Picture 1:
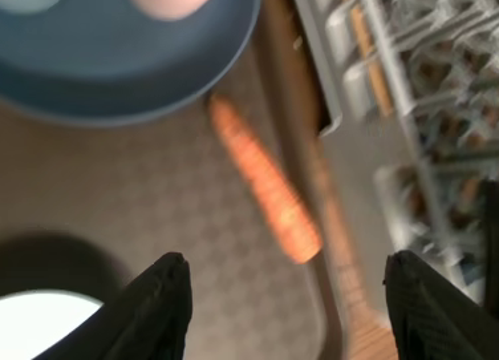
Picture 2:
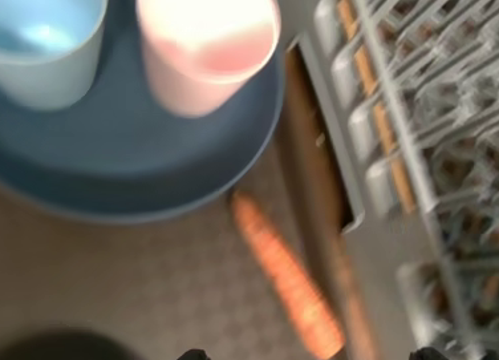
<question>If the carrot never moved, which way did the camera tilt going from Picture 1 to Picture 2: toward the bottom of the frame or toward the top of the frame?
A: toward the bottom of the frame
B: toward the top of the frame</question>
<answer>B</answer>
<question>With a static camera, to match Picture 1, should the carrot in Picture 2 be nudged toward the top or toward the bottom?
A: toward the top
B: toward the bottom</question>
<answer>A</answer>
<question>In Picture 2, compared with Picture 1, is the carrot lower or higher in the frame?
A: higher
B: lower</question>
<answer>B</answer>
